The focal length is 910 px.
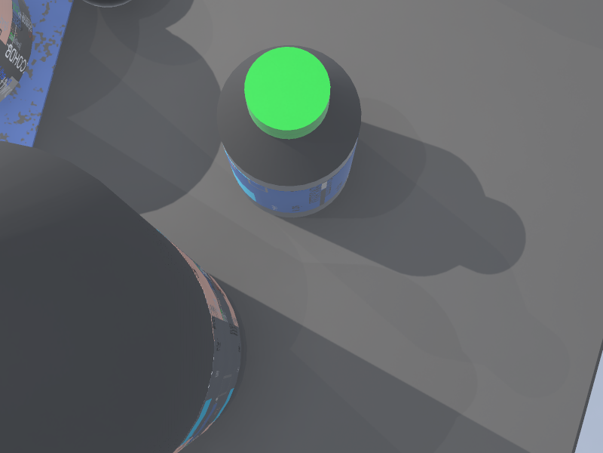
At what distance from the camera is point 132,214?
193 millimetres

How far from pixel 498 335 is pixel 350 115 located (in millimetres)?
139

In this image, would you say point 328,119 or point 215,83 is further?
point 215,83

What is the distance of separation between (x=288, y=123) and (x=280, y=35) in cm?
13.7

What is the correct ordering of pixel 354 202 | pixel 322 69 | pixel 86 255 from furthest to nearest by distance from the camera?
pixel 354 202 → pixel 322 69 → pixel 86 255

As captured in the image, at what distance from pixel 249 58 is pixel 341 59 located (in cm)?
9.5

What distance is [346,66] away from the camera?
1.438ft

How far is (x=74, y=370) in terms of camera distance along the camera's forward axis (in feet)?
0.53

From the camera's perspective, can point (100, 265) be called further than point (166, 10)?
No

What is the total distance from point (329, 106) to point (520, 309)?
0.497 feet

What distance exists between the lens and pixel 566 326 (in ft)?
1.38

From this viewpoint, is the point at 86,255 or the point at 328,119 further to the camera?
the point at 328,119

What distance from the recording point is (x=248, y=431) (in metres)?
0.41

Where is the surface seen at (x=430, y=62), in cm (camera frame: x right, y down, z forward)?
(6.2, -7.9, 43.8)

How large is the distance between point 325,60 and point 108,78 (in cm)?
13.5

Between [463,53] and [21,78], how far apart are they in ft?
0.70

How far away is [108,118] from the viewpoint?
43.5cm

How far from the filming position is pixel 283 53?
319mm

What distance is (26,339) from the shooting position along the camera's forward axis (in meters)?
0.15

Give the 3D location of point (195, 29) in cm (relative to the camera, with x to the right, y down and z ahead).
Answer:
(-5.1, -9.5, 44.1)

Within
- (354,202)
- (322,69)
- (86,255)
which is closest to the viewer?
(86,255)

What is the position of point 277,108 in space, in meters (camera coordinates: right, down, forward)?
(-0.009, -0.041, 0.316)

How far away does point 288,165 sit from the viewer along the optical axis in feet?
1.12
